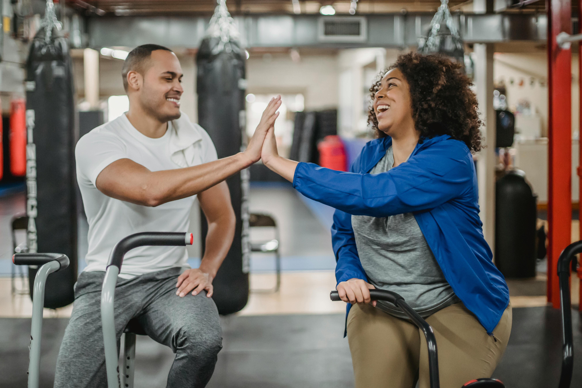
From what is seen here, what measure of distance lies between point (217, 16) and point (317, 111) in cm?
1005

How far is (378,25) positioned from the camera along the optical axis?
147 inches

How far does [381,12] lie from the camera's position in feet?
12.2

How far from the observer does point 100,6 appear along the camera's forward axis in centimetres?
603

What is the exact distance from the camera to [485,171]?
4223 mm

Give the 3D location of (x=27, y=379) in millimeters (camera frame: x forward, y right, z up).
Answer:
(2197, -1154, -812)

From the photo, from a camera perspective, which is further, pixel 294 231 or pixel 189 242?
pixel 294 231

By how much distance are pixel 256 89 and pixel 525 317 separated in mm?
11258

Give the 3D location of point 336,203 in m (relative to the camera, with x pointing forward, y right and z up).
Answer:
(1.47, 0.13, -0.03)

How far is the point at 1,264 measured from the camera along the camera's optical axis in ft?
16.3

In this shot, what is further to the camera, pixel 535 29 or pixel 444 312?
pixel 535 29

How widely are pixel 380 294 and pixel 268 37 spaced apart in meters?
2.77

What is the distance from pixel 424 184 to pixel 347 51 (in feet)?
36.6

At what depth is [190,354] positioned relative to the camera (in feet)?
5.19

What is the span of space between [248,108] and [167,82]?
12.4 m

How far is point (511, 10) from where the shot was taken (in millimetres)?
4066

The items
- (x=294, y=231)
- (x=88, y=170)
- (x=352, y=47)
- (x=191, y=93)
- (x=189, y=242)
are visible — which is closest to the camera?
(x=189, y=242)

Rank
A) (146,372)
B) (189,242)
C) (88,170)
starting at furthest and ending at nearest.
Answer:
(146,372), (88,170), (189,242)

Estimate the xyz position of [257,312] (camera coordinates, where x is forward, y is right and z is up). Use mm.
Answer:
(3498, -237, -830)

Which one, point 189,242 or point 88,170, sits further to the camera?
point 88,170

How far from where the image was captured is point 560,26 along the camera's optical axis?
11.0 feet

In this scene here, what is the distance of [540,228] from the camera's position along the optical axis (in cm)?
457

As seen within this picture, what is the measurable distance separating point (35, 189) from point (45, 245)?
331mm
